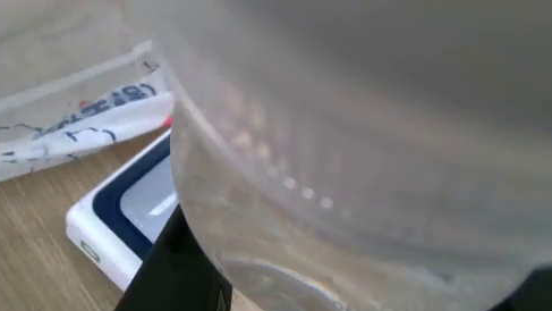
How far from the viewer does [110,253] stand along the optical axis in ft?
0.75

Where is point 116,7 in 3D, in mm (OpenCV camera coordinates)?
(-145, -136, 349)

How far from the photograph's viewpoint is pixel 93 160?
29.5 centimetres

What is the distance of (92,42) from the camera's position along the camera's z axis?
333 millimetres

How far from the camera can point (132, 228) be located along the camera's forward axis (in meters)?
0.23

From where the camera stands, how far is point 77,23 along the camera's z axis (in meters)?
0.33

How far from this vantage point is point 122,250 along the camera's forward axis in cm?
22.8

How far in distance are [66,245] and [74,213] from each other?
52 mm

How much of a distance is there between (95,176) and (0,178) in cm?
5.8

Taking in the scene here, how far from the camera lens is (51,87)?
0.31m

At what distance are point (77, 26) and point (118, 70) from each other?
0.05 metres

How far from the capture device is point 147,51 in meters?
0.35

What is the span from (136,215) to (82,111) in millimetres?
116

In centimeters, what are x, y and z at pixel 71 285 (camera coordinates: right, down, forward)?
(-13.7, 8.8, 25.8)

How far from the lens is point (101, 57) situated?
0.33 m

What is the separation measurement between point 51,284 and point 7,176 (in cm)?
7.6

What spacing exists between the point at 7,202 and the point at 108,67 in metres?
0.13

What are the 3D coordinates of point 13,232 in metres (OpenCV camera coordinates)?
(-0.175, 0.051, 0.258)
